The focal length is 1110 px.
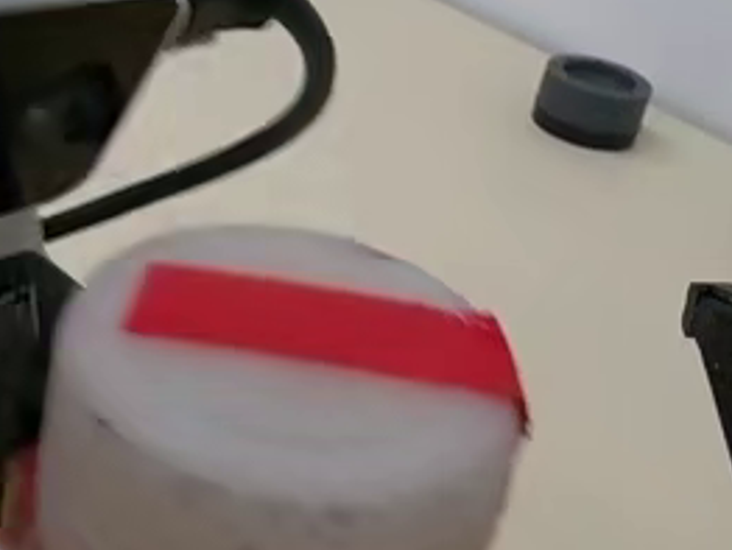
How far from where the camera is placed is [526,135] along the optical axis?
2.157 ft

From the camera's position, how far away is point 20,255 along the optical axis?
15.9 centimetres

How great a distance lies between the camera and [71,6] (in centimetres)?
11.2

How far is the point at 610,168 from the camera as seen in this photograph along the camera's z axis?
0.645 metres
